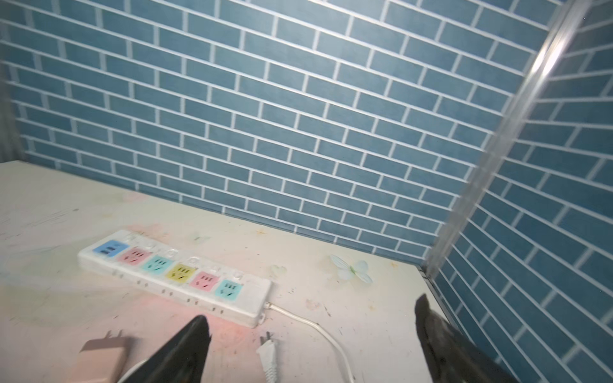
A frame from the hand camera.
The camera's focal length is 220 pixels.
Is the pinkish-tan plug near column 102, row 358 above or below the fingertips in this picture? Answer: In the picture, the pinkish-tan plug near column 102, row 358 is below the fingertips.
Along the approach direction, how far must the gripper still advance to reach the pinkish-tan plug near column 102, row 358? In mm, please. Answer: 79 mm more.
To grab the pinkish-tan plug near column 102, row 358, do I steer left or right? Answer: The answer is left.
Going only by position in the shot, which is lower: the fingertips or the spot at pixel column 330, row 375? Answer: In the shot, the spot at pixel column 330, row 375 appears lower than the fingertips.
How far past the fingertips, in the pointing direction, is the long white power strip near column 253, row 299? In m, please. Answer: About 0.186 m, forward only.
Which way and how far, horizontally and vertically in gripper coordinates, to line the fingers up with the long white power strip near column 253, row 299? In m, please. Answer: You'd move 0.096 m left and 0.210 m down.
